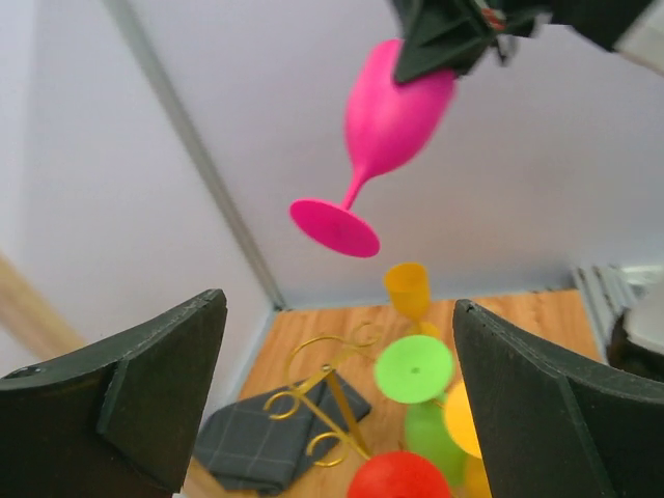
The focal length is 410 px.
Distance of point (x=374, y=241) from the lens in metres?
0.280 metres
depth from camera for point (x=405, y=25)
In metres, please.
0.347 metres
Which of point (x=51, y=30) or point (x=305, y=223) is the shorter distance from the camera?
point (x=305, y=223)
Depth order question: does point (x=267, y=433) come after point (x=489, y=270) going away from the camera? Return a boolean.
false
